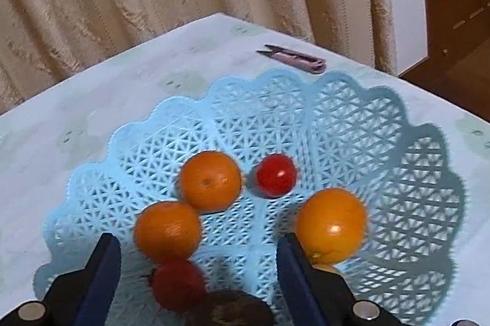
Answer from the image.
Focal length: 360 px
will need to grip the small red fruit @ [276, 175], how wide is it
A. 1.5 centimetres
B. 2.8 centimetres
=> B.
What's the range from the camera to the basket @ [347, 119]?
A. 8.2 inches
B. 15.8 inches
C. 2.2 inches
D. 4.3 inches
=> A.
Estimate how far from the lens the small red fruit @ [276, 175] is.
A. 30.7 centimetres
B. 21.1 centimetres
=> B.
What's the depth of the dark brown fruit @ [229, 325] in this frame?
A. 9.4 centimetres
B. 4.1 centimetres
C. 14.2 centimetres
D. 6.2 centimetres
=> C.
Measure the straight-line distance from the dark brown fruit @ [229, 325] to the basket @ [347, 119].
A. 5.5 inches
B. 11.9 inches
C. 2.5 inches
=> A.
